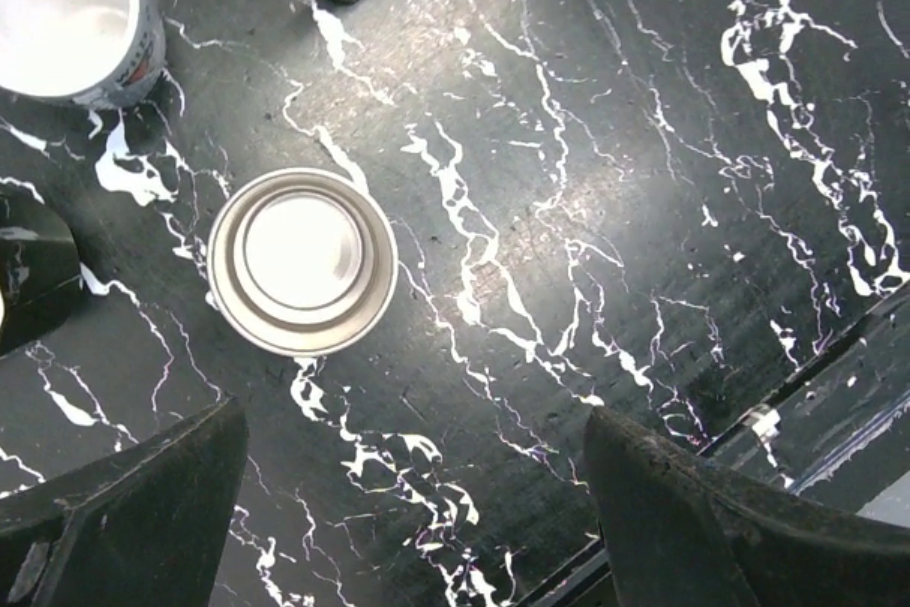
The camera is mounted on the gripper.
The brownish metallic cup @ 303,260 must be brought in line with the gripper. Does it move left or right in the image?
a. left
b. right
b

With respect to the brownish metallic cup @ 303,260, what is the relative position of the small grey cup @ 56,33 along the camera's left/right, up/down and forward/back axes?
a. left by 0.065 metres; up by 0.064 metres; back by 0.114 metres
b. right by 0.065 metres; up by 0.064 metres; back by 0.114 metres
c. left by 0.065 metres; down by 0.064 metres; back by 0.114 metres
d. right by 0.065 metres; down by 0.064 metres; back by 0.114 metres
a

